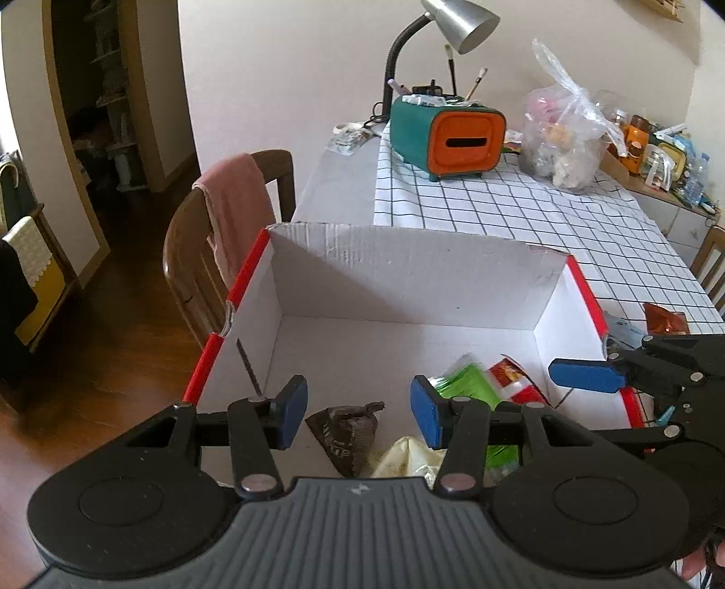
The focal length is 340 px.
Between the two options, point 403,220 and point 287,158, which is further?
point 287,158

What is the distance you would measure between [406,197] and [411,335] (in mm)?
287

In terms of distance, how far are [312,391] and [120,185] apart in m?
3.094

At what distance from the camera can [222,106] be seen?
2.854 feet

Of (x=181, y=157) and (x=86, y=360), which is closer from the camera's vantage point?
(x=86, y=360)

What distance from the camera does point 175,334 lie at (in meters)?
1.279

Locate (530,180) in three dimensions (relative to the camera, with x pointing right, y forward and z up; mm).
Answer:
(369, 630, 260)

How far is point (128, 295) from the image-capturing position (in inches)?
56.37

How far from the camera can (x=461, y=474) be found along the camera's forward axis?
61 millimetres

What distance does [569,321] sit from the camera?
0.257 m

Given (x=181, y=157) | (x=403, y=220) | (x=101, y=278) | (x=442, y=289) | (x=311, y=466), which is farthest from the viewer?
(x=181, y=157)

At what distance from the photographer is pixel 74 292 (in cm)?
132.4

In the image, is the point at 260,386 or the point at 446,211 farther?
the point at 446,211

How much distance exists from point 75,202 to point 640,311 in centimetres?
223.6

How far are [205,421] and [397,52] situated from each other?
34.10 inches

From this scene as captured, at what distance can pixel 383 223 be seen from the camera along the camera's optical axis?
1.575 ft

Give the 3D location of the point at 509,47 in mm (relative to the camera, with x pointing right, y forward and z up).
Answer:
(440, 714, 744)

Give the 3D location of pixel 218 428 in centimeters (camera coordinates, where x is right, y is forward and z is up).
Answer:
(-4.0, 8.5, -3.6)

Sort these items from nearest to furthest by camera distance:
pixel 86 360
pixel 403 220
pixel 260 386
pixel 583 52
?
pixel 260 386, pixel 403 220, pixel 583 52, pixel 86 360

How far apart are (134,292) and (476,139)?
164.2cm

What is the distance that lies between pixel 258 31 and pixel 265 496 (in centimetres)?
107.1

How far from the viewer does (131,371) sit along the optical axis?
112.6 cm

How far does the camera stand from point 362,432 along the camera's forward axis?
0.758 feet
